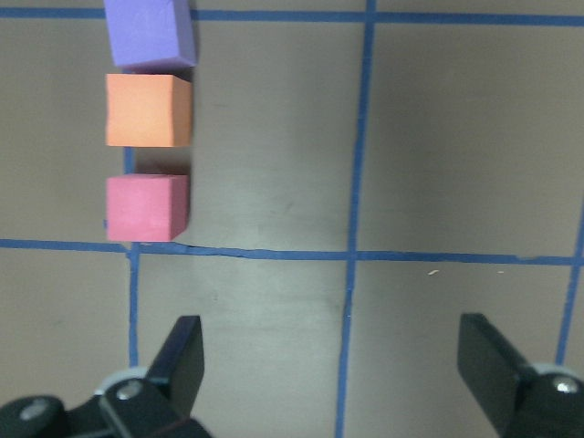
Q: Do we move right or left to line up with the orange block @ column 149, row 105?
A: Left
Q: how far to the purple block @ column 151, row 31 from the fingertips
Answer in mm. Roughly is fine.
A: 309 mm
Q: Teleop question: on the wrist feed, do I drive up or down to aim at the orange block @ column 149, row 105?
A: Up
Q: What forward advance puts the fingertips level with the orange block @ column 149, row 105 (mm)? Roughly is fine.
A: 241 mm
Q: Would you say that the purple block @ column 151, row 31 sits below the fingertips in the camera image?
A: No
